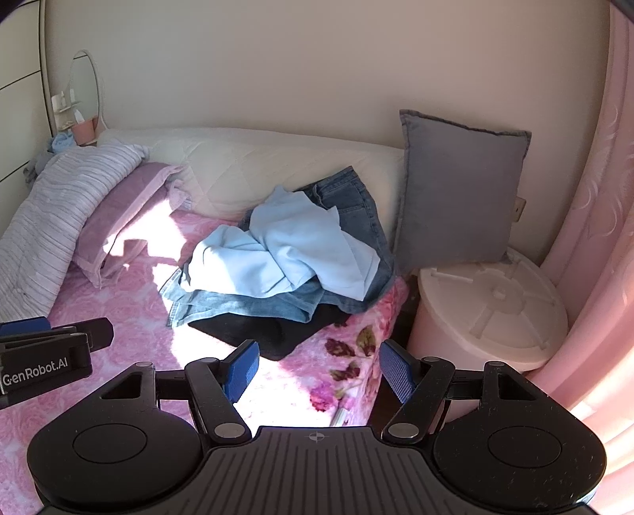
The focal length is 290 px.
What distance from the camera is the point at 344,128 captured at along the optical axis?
832 millimetres

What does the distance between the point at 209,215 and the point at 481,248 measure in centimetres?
86.5

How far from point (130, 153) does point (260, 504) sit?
1040 millimetres

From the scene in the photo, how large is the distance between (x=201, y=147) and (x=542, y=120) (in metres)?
1.077

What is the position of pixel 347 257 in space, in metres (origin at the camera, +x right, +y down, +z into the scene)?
(0.062, -0.041, 0.601)

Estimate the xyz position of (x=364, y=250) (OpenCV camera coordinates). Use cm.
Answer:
(10.2, -5.9, 63.2)

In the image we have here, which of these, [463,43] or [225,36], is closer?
[463,43]

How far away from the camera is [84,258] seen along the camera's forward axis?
0.651 meters

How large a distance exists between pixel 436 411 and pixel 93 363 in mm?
747

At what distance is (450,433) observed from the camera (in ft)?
0.180

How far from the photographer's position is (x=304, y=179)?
77.8 cm

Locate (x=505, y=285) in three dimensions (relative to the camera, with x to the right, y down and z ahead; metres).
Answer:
(0.552, 0.024, 0.744)

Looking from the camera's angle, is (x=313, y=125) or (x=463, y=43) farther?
(x=313, y=125)

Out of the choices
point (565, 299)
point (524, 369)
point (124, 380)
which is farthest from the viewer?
point (565, 299)

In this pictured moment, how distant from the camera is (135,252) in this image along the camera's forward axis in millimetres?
798

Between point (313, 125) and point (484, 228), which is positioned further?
point (313, 125)

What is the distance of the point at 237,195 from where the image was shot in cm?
86.5

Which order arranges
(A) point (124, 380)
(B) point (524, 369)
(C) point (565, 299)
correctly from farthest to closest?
(C) point (565, 299), (B) point (524, 369), (A) point (124, 380)

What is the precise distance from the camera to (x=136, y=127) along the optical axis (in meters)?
1.085

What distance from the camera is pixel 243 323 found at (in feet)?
1.957

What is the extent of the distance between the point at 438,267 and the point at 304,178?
43.7 centimetres

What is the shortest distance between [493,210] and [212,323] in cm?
76.9

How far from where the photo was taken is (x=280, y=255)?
1.885ft
